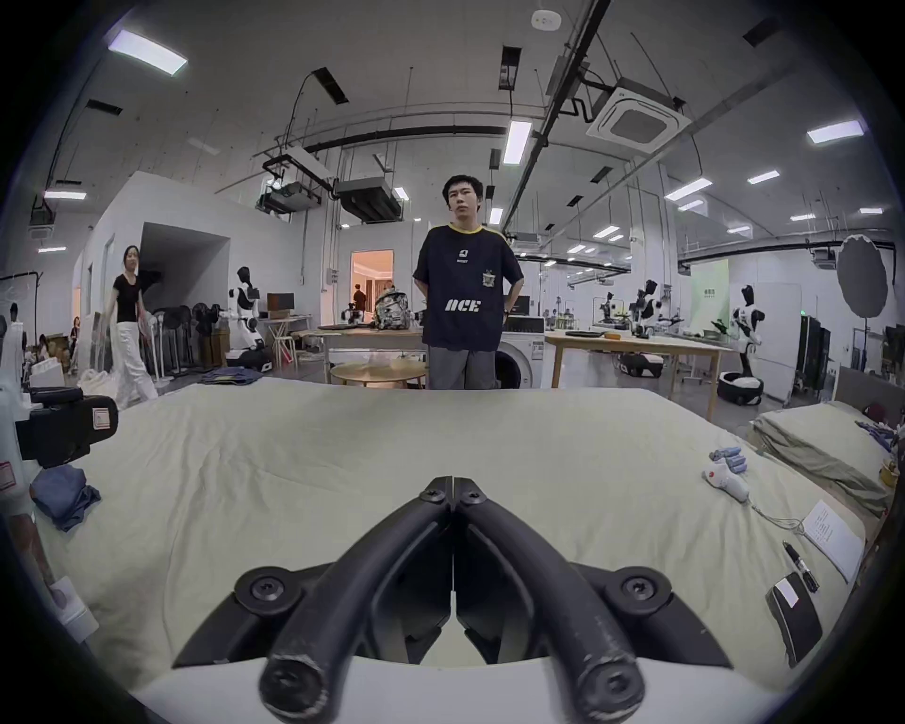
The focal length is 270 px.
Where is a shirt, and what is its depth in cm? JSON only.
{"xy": [463, 267], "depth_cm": 126.4}
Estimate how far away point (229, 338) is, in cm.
368.7
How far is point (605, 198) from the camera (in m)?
5.799
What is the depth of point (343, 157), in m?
4.771
